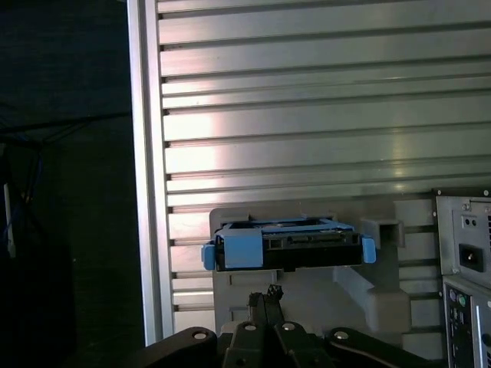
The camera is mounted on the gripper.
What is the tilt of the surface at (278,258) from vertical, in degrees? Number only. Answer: 87
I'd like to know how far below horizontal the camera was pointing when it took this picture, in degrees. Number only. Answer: 88
